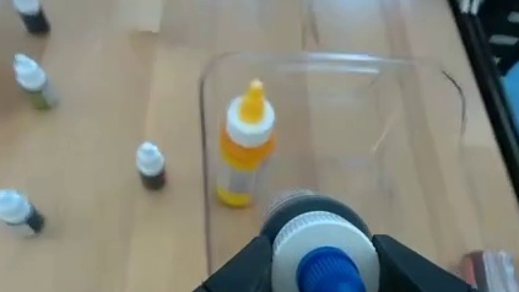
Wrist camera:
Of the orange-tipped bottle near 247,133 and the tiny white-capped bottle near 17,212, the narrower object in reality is the tiny white-capped bottle.
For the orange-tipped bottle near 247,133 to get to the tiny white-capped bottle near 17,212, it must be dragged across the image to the left.
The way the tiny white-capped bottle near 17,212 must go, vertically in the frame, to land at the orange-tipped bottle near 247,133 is up.
